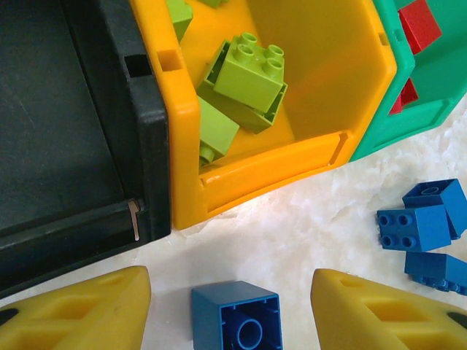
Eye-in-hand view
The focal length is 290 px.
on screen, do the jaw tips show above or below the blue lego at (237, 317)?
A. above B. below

A

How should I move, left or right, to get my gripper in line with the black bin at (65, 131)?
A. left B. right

A

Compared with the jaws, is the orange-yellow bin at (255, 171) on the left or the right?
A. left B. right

B

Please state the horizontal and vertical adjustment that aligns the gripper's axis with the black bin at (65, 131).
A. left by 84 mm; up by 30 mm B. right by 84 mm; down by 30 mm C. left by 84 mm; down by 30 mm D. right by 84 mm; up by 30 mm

A

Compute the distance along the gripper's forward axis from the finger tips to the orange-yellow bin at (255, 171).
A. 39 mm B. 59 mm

B

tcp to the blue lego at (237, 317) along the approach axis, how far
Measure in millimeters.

22 mm

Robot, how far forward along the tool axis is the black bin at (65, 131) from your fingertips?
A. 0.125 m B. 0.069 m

B

